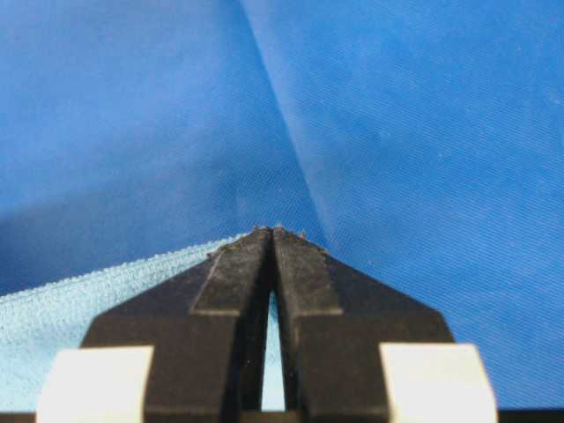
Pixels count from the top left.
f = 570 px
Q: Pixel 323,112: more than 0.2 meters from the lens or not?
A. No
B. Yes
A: B. Yes
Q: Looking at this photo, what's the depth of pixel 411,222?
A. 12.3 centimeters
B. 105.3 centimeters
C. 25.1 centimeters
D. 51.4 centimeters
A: C. 25.1 centimeters
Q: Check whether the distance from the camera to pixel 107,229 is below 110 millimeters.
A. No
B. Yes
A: A. No
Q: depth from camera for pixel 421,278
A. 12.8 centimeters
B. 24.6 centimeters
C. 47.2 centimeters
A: B. 24.6 centimeters
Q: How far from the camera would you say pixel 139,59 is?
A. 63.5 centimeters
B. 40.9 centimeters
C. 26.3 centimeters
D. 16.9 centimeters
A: C. 26.3 centimeters
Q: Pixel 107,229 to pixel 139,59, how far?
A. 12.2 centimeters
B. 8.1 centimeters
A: B. 8.1 centimeters
